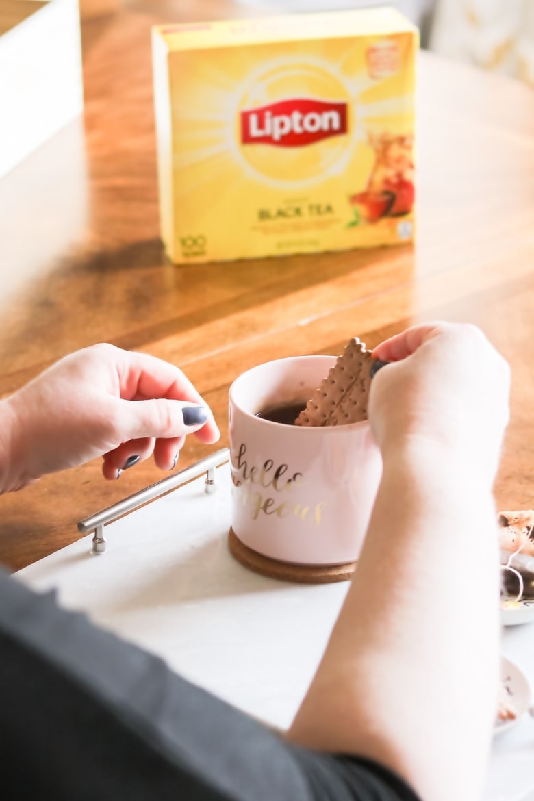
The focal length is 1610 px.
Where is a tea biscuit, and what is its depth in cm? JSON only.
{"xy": [341, 390], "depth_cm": 95.0}
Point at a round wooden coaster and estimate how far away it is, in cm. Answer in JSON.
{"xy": [287, 568], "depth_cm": 96.0}
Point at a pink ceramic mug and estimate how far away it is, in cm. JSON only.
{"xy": [298, 471], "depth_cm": 92.8}
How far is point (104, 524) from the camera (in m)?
1.04
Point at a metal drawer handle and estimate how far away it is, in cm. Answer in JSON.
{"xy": [151, 496], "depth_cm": 104.6}
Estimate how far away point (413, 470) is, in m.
0.80
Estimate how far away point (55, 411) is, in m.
1.02
